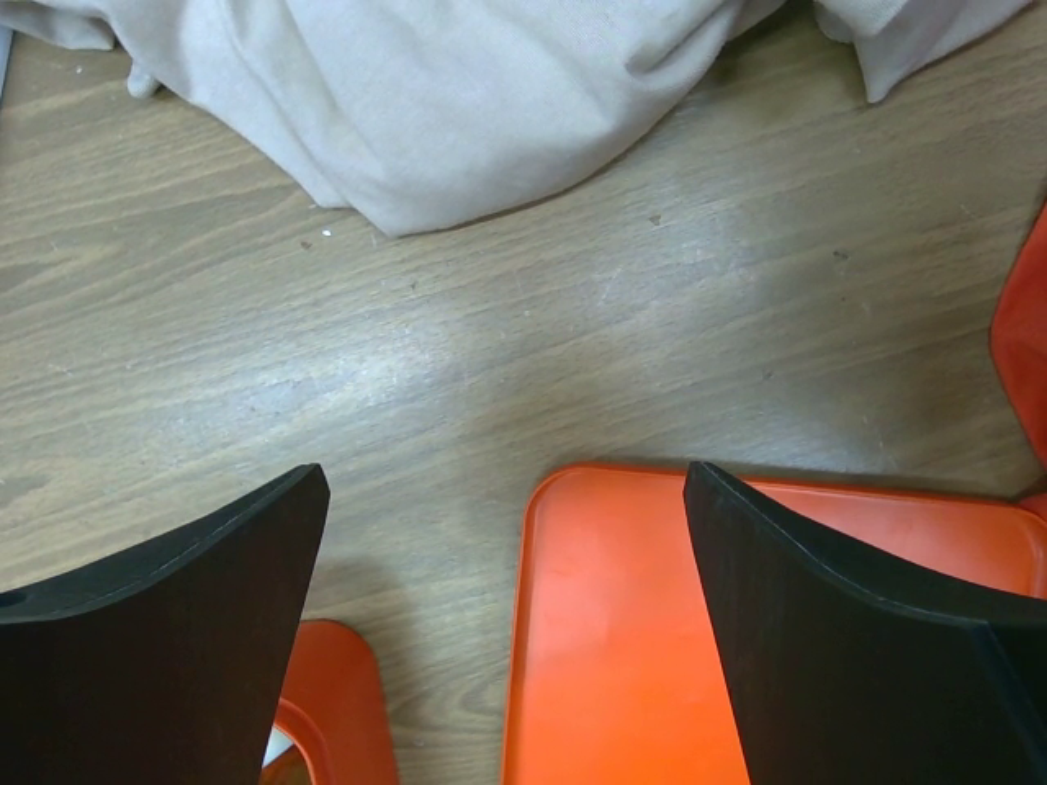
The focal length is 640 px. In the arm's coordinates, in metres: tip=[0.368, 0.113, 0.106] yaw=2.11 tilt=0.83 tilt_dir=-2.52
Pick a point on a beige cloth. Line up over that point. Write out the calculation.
Beige cloth: pixel (422, 115)
Spot straight below the gripper: (533, 439)
Error right in the picture: about -0.030 m
Error up in the picture: about 0.105 m
Picture right, in the arm's axes = (cos(yaw), sin(yaw)) = (cos(2.11), sin(2.11)) = (-0.513, 0.858)
Picture up, in the arm's axes = (-sin(yaw), cos(yaw)) = (-0.858, -0.513)
Move = error right * picture right + error up * picture up = -0.030 * (-0.513, 0.858) + 0.105 * (-0.858, -0.513) = (-0.075, -0.080) m
Target = tip + move = (0.368, 0.113) + (-0.075, -0.080) = (0.293, 0.033) m
Distance to move = sqrt((-0.075)^2 + (-0.080)^2) = 0.110 m
Lined up already (within 0.02 m)? 0.110 >= 0.02, so no
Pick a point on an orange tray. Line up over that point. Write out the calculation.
Orange tray: pixel (615, 677)
Spot straight below the gripper: (533, 439)
Error right in the picture: about 0.030 m
Error up in the picture: about -0.092 m
Picture right, in the arm's axes = (cos(yaw), sin(yaw)) = (cos(2.11), sin(2.11)) = (-0.513, 0.858)
Picture up, in the arm's axes = (-sin(yaw), cos(yaw)) = (-0.858, -0.513)
Move = error right * picture right + error up * picture up = 0.030 * (-0.513, 0.858) + (-0.092) * (-0.858, -0.513) = (0.064, 0.073) m
Target = tip + move = (0.368, 0.113) + (0.064, 0.073) = (0.432, 0.186) m
Distance to move = sqrt(0.064^2 + 0.073^2) = 0.097 m
Lined up already (within 0.02 m)? 0.097 >= 0.02, so no
